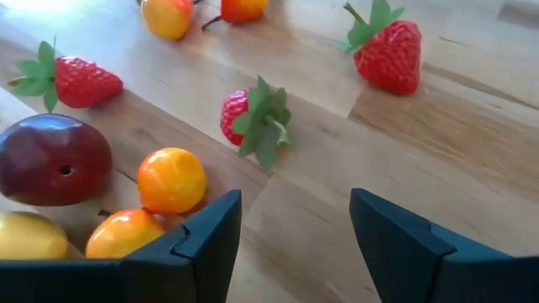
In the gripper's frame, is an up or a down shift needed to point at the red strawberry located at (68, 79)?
up
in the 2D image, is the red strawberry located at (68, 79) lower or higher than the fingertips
higher
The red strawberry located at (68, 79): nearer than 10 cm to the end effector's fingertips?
no
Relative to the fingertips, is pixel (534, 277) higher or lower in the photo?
lower
